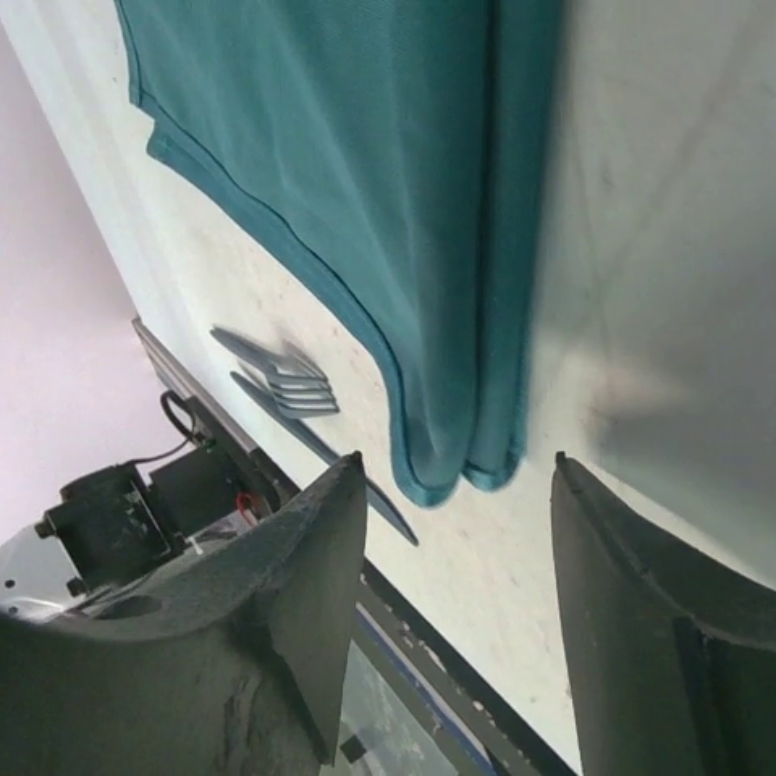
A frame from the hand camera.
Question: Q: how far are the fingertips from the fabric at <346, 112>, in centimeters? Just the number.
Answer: 8.4

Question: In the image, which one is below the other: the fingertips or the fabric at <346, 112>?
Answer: the fingertips

